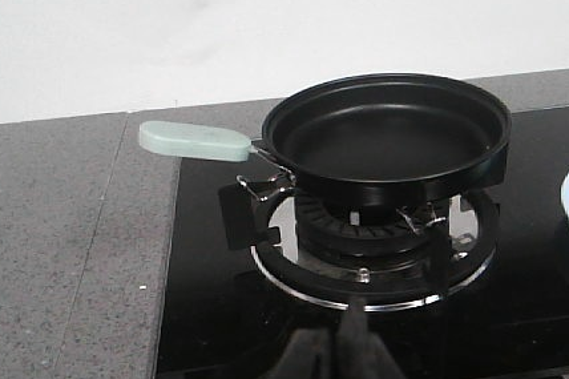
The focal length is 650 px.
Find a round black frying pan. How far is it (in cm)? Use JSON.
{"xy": [392, 140], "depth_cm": 47.6}
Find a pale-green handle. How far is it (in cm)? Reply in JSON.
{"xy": [165, 138], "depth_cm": 36.6}
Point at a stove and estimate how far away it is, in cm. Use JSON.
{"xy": [564, 373], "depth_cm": 36.5}
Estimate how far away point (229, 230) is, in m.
0.436
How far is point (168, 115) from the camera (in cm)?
67.7
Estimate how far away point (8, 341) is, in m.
0.411
